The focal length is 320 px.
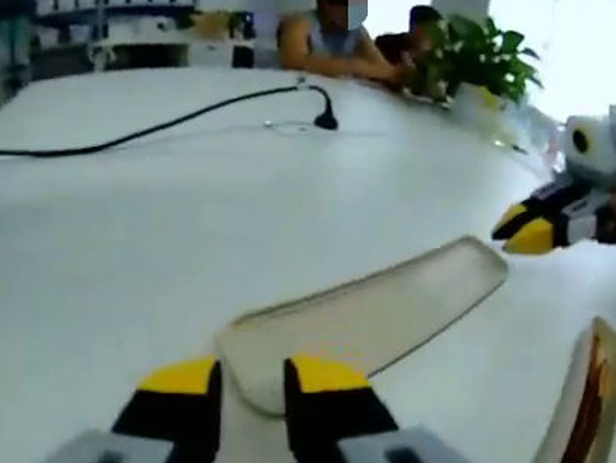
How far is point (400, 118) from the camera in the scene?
0.658 meters

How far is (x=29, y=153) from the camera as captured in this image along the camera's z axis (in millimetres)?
228

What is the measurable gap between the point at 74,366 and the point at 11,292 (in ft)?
0.225

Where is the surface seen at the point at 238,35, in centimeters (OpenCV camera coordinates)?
(-57.3, -179.0, 244.3)

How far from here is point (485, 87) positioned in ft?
2.560

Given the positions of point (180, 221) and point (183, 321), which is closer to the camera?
point (183, 321)

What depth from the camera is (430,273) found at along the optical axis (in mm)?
221

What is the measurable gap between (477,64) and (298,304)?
95.7cm

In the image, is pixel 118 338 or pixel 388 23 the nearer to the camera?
pixel 118 338

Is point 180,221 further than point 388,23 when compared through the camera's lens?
No

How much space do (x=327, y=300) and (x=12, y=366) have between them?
17.2 centimetres

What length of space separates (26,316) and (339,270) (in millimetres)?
189

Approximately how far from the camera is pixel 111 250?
0.168 metres

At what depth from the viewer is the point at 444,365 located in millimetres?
155

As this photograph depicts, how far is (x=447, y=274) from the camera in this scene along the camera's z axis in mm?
223

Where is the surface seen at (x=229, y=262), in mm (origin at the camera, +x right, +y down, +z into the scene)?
(-47, 19, 187)

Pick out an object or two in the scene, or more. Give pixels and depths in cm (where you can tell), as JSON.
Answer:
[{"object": "clear lid", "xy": [368, 315]}, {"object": "white table", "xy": [65, 270], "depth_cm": 14.4}]

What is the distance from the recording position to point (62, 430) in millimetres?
79
